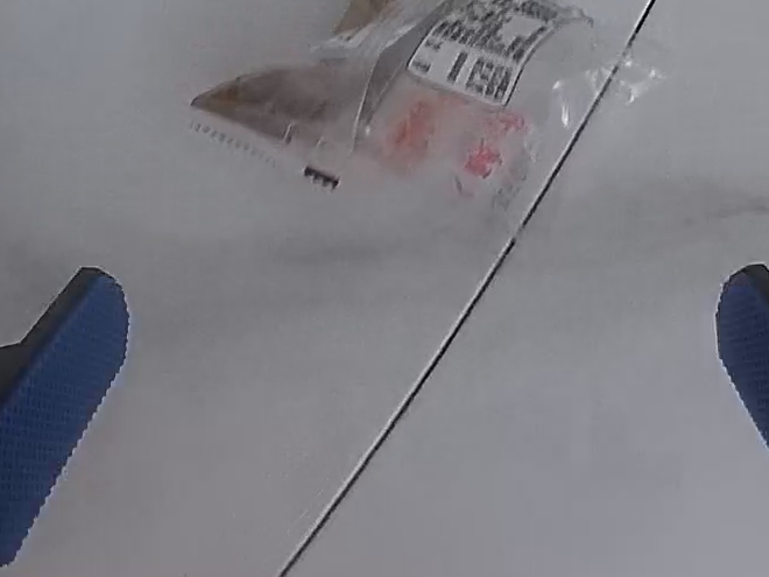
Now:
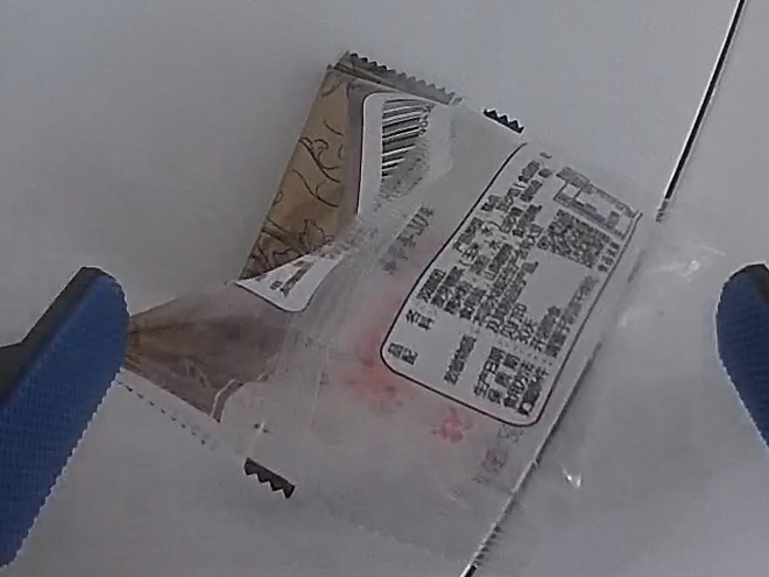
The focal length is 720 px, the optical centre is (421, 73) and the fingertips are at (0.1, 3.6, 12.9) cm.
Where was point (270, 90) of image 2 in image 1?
out of view
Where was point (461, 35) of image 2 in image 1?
out of view
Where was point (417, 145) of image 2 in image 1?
out of view
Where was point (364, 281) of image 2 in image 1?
[401, 37]
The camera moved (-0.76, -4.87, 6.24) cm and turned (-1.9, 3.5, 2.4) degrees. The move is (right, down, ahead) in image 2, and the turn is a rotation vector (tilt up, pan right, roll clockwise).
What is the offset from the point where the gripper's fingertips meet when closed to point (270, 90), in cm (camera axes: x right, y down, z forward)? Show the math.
Match in image 1: out of view, so can't triangulate
Estimated depth: about 18.4 cm
Right of the camera = (x - centre x) * depth / focal length = (270 - 421) * 18.4 / 720 = -3.9 cm
Down from the camera = (y - centre y) * depth / focal length = (90 - 73) * 18.4 / 720 = 0.4 cm
From the fingertips = (right, down, depth) - fingertips = (-3.9, 0.4, 18.4) - (0.1, 3.6, 12.9) = (-4.0, -3.2, 5.5) cm
If I closed now, would that point be between the fingertips? no
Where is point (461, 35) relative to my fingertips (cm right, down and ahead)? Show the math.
Match in image 1: out of view, so can't triangulate
Estimated depth: about 18.8 cm
Right of the camera = (x - centre x) * depth / focal length = (461 - 421) * 18.8 / 720 = 1.0 cm
Down from the camera = (y - centre y) * depth / focal length = (35 - 73) * 18.8 / 720 = -1.0 cm
From the fingertips = (right, down, depth) - fingertips = (1.0, -1.0, 18.8) - (0.1, 3.6, 12.9) = (0.9, -4.6, 5.9) cm
If I closed now, would that point be between the fingertips? no
